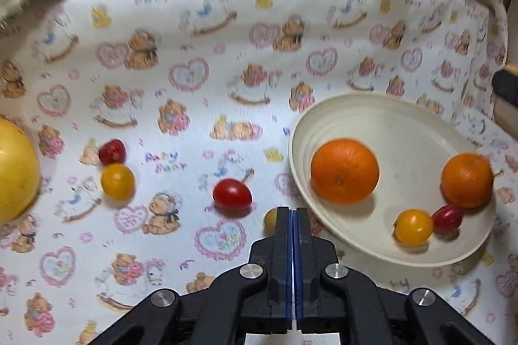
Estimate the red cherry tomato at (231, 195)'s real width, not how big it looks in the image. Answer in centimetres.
2.8 cm
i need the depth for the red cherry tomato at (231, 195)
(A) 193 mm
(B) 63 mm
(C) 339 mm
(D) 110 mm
(A)
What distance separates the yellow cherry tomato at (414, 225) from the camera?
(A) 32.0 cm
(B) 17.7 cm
(B)
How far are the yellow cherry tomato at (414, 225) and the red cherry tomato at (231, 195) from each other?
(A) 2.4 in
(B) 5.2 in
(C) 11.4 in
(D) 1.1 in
(B)
